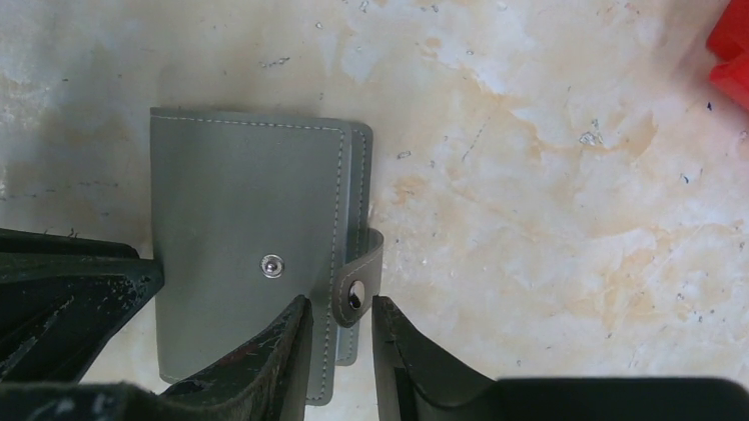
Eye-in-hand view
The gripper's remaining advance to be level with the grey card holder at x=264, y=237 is 0.8 inches.
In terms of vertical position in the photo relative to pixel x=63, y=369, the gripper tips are further up.
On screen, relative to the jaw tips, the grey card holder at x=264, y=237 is higher.
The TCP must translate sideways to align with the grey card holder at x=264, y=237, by 1.1 inches to the left.
